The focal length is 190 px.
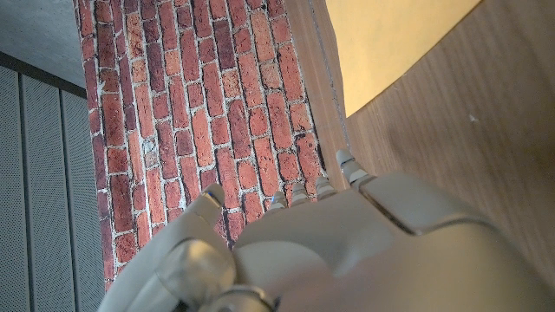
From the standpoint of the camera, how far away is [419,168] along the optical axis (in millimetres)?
170

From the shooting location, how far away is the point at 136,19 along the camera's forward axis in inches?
29.99

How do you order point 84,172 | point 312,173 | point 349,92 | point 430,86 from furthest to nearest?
point 84,172
point 312,173
point 349,92
point 430,86

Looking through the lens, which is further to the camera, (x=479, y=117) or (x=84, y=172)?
(x=84, y=172)

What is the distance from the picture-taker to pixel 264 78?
0.66 meters

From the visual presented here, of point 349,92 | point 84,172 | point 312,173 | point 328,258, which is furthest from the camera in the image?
point 84,172

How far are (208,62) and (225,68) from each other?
0.07 m

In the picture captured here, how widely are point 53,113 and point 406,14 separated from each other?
1.94 metres

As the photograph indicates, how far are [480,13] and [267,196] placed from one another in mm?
569

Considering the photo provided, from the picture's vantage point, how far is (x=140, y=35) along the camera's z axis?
751 mm

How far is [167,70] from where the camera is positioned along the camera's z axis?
71.6 cm

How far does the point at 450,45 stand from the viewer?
11.7cm

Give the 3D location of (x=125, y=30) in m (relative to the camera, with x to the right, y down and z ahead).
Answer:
(-0.586, -0.475, 0.764)

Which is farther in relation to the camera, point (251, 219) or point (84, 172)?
point (84, 172)

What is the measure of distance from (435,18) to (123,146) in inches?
35.59

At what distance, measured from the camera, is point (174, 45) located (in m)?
0.72

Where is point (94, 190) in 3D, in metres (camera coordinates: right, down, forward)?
(-1.242, 0.185, 1.337)

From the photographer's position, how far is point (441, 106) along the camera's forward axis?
0.435ft

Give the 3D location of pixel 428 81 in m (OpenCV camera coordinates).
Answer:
(0.112, -0.053, 0.139)

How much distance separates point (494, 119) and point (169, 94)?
80.7 cm

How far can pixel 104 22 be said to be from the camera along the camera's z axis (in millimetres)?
790

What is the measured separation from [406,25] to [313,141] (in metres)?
0.48

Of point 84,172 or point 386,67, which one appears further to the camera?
point 84,172
